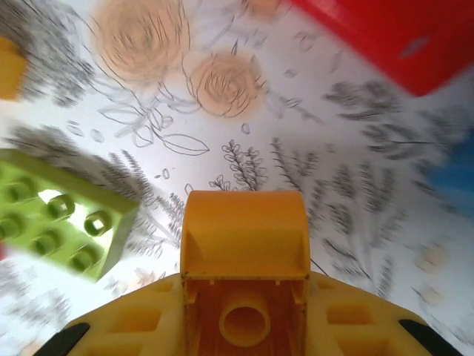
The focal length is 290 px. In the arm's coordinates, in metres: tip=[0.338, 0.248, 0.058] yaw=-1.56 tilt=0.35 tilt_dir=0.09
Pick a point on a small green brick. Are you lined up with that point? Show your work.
Small green brick: at (71, 222)
Going straight down, the gripper lands at: (242, 288)
Error right in the image ~ -0.068 m
Error up in the image ~ 0.017 m
Image right, in the arm's axes = (cos(yaw), sin(yaw)) = (cos(-1.56), sin(-1.56)) = (0.011, -1.000)
Image up, in the arm's axes = (-sin(yaw), cos(yaw)) = (1.000, 0.011)
Move = error right * image right + error up * image up = -0.068 * (0.011, -1.000) + 0.017 * (1.000, 0.011) = (0.016, 0.068) m
New position = tip + move = (0.338, 0.248) + (0.016, 0.068) = (0.354, 0.316) m
Distance to move = sqrt(0.016**2 + 0.068**2) = 0.070 m
Lined up (within 0.02 m)? 0.070 >= 0.02, so no
